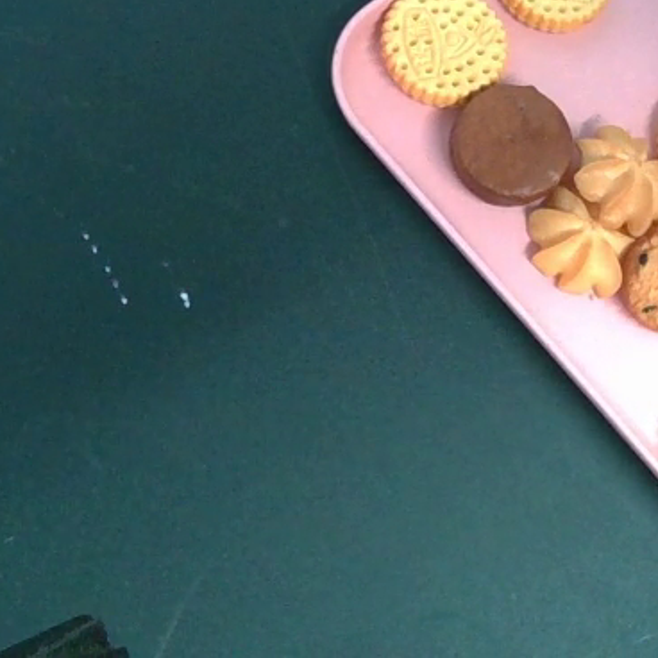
Must the dark brown cookie located at (510, 134) go left or right to be in the horizontal centre of the picture? -> Left.
With the gripper fingers opening to 3 inches, is the dark brown cookie located at (510, 134) too wide to fit between them? True or false? -> False.
